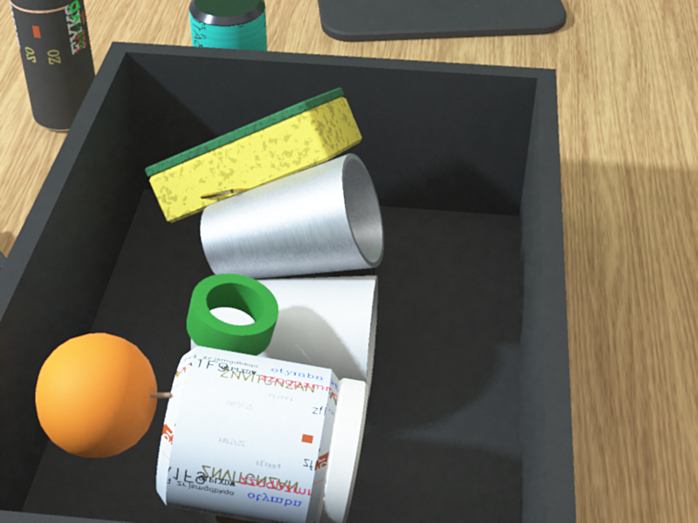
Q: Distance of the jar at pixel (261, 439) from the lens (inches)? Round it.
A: 22
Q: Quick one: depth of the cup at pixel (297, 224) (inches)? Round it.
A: 26
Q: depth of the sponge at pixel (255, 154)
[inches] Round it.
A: 28
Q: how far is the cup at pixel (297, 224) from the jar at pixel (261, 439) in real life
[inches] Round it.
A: 6
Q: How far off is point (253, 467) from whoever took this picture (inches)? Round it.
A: 22
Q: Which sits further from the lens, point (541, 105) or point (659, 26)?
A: point (659, 26)
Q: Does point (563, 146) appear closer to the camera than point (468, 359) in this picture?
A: no
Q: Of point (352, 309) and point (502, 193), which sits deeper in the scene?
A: point (502, 193)
